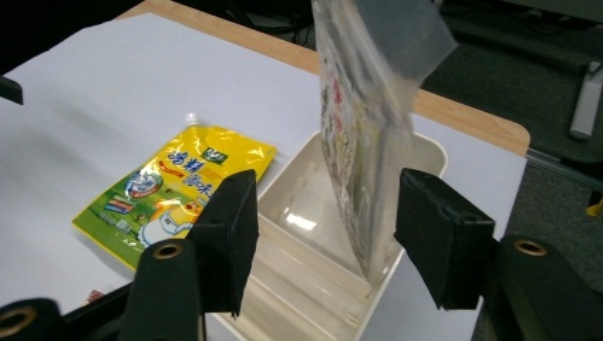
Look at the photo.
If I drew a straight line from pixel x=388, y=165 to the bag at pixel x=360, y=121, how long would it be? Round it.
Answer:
3cm
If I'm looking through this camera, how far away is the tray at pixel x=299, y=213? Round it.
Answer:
36cm
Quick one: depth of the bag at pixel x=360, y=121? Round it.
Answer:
18cm
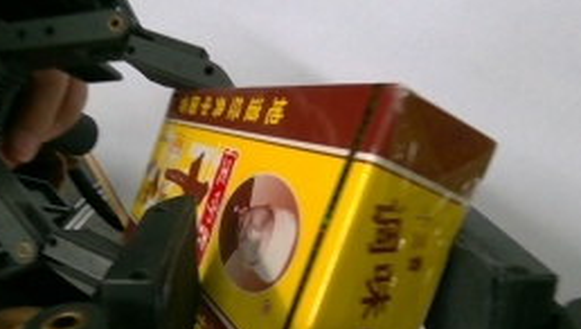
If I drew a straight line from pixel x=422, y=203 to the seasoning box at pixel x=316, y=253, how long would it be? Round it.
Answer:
2cm
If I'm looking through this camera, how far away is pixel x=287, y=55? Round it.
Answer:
37cm
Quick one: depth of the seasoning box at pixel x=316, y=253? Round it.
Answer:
8cm
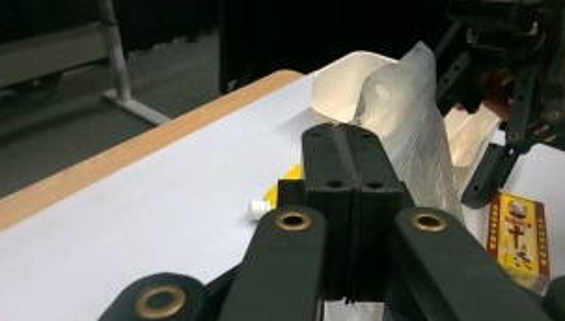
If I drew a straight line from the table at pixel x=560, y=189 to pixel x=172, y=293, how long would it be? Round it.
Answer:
58cm
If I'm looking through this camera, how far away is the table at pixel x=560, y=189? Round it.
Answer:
50cm
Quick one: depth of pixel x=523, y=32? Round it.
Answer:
23cm
